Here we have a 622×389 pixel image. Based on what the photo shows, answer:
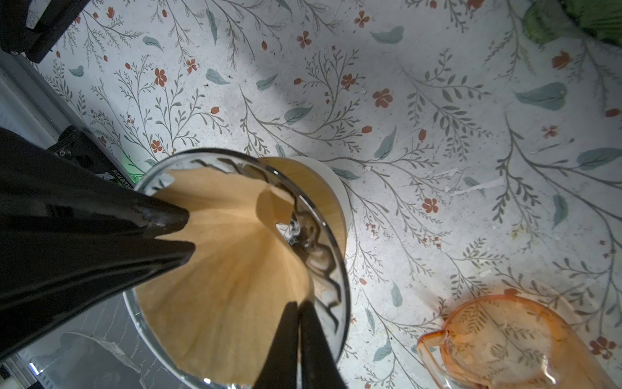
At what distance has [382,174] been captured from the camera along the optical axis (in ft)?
0.70

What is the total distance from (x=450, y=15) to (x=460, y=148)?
0.10 metres

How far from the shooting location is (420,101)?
0.644 ft

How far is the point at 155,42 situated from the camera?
0.841 ft

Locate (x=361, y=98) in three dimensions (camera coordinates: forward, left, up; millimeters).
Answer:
(208, -58, 82)

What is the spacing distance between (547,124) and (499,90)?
45mm

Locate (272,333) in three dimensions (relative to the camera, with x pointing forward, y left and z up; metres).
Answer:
(0.110, 0.014, -0.068)

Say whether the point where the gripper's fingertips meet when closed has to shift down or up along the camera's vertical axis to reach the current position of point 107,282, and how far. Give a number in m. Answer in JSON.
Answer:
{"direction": "up", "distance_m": 0.019}

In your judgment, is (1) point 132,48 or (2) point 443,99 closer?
(2) point 443,99

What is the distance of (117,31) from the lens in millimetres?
268

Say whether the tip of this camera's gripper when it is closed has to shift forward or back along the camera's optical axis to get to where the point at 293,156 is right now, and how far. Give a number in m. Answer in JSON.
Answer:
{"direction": "forward", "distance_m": 0.140}

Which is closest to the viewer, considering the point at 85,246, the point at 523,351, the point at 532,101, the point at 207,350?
the point at 85,246

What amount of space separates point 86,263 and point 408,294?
25.1cm

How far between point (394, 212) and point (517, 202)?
0.327 feet

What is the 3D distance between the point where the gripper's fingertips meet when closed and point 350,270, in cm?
15.7

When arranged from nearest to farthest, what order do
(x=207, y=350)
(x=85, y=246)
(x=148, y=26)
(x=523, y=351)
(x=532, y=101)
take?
1. (x=85, y=246)
2. (x=207, y=350)
3. (x=532, y=101)
4. (x=523, y=351)
5. (x=148, y=26)

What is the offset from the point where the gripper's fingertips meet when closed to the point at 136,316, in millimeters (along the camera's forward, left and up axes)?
(11, 78, -7)

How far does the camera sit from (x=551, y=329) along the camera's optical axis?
192 mm

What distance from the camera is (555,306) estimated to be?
0.19 meters

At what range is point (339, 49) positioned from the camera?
0.21 meters

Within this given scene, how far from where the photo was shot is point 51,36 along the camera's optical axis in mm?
288

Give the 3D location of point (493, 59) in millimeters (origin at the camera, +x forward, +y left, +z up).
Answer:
(178, -158, 100)

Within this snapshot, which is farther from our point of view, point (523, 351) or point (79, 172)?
point (523, 351)

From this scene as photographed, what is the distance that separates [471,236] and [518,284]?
0.06m

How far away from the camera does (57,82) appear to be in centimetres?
30.7

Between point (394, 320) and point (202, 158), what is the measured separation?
24.8cm

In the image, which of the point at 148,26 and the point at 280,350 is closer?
the point at 280,350
